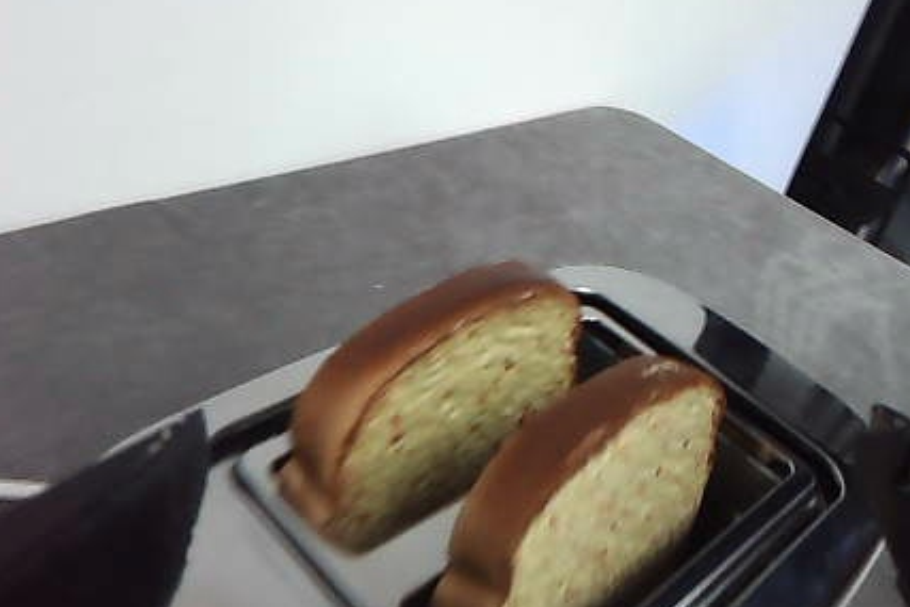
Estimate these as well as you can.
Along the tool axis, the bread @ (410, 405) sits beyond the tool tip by 4.3 inches.
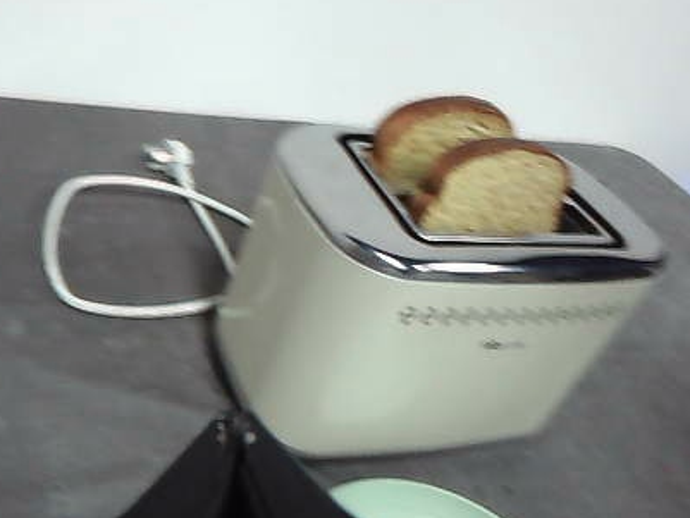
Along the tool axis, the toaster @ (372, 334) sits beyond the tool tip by 11.2 inches.
